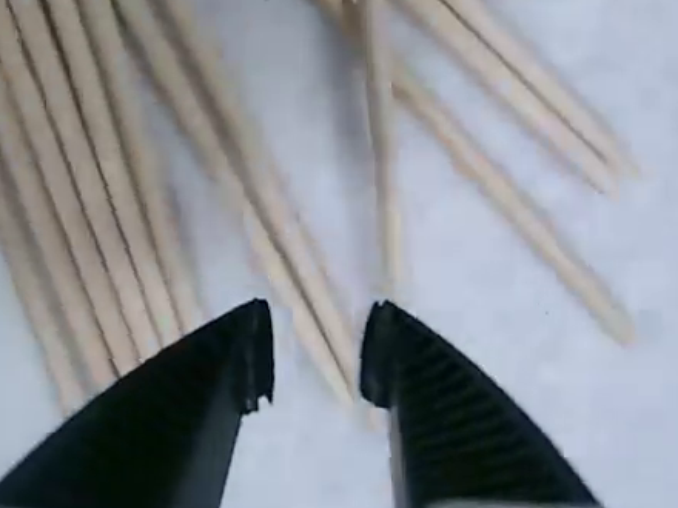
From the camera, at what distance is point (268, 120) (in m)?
0.155

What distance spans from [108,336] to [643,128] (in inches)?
5.40

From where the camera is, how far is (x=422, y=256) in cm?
17.1

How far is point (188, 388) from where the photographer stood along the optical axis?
107mm

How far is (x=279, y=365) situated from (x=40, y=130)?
0.079 meters

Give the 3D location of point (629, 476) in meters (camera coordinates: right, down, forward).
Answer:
(0.082, 0.062, 0.204)

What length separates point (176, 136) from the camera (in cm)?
15.2

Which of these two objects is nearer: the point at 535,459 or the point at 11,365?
the point at 535,459

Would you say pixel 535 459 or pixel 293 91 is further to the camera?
pixel 293 91

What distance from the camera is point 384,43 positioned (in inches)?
6.01

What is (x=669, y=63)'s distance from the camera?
0.166m

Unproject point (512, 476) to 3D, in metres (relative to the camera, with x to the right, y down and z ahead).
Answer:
(0.021, 0.027, 0.089)

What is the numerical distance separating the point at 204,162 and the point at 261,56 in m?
0.027

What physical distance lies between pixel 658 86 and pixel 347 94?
0.247 feet

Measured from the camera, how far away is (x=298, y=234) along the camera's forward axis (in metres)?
0.163

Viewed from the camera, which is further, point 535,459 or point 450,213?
point 450,213

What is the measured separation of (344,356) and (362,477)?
3.7 centimetres

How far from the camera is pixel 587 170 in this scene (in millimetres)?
171

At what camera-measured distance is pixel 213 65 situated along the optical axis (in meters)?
0.148

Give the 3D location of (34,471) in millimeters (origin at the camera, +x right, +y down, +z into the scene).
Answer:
(-38, 27, 88)

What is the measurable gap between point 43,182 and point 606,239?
13.6 centimetres
